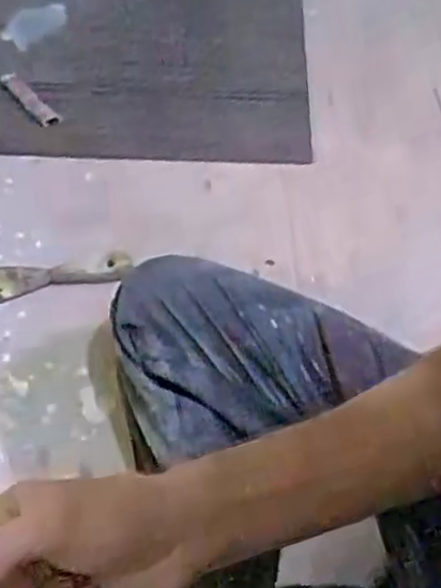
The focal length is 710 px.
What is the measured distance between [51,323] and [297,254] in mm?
285

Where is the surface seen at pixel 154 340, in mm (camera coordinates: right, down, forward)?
(-56, 39, 610)

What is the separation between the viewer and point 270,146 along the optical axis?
3.850 ft

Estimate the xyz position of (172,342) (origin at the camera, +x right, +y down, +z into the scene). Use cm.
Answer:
(-4.0, 4.1, 60.5)

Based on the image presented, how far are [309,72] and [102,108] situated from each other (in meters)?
0.371

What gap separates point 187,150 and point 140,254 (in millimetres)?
371

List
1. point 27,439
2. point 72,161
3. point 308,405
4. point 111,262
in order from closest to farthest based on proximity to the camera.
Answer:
point 308,405
point 27,439
point 111,262
point 72,161

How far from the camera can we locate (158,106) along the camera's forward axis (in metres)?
1.044

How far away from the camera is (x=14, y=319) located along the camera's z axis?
2.510ft

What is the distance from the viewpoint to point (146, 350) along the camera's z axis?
612 mm

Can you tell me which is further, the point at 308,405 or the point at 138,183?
the point at 138,183

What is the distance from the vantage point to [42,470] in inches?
26.49

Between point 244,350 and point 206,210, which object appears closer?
point 244,350

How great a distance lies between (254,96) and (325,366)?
65.0 centimetres

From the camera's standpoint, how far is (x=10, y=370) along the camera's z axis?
2.416ft

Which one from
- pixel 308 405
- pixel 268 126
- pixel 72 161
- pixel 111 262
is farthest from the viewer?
pixel 268 126

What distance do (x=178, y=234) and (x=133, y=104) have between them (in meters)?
0.314

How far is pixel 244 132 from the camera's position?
44.97 inches

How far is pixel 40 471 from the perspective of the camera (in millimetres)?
676

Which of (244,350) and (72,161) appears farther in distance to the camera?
(72,161)

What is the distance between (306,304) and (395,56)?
32.70 inches

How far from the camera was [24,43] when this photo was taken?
97.9 cm

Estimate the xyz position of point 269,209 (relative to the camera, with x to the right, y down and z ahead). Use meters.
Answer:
(0.059, -0.102, 0.844)
